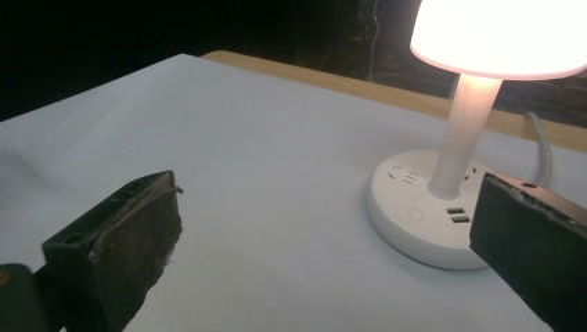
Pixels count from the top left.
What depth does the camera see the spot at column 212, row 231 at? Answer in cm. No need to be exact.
It's roughly 26 cm from the lens.
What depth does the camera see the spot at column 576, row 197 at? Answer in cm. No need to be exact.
It's roughly 27 cm from the lens.
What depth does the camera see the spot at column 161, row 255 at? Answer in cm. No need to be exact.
It's roughly 8 cm from the lens.
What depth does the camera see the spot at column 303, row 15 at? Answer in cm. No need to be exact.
It's roughly 134 cm from the lens.
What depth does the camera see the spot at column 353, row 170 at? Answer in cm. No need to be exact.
It's roughly 31 cm from the lens.
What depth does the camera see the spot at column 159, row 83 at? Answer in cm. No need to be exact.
It's roughly 51 cm from the lens.
